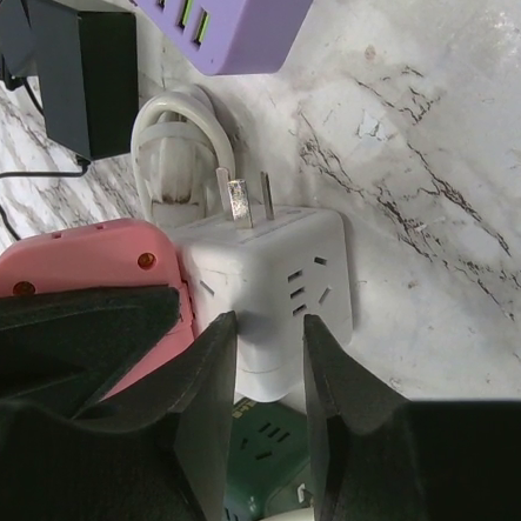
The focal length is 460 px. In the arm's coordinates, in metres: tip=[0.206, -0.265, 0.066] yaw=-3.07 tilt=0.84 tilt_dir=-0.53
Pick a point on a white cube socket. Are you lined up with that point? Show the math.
White cube socket: at (278, 267)
Going straight down, the gripper lands at: (276, 322)
Gap right in the picture ≈ -0.002 m
Gap up in the picture ≈ 0.017 m
Picture right, in the arm's axes = (cos(yaw), sin(yaw)) = (cos(-3.07), sin(-3.07)) = (-0.997, -0.072)
Picture up, in the arm's axes = (-sin(yaw), cos(yaw)) = (0.072, -0.997)
Move = gap right · picture right + gap up · picture up = -0.002 · (-0.997, -0.072) + 0.017 · (0.072, -0.997) = (0.003, -0.017) m
Goal = tip + move = (0.206, -0.265) + (0.003, -0.017) = (0.209, -0.282) m
Distance to move = √(0.003² + (-0.017)²) = 0.017 m
Lined up (within 0.02 m)? 0.017 < 0.02, so yes
